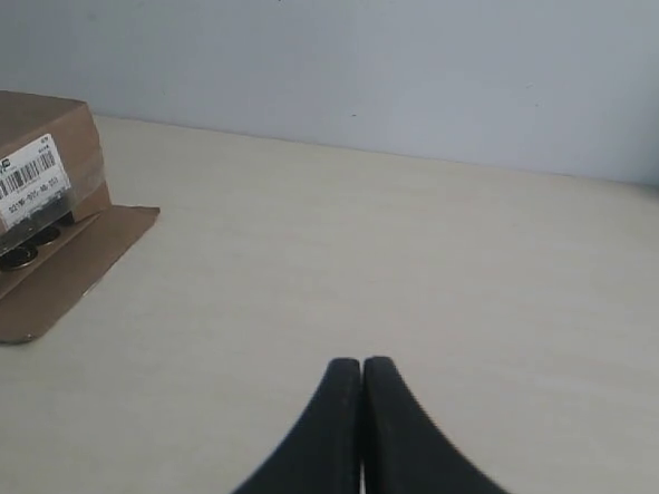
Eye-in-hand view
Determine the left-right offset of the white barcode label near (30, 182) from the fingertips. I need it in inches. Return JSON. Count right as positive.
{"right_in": -9.4}
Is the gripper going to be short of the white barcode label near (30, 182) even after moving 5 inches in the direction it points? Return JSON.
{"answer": true}
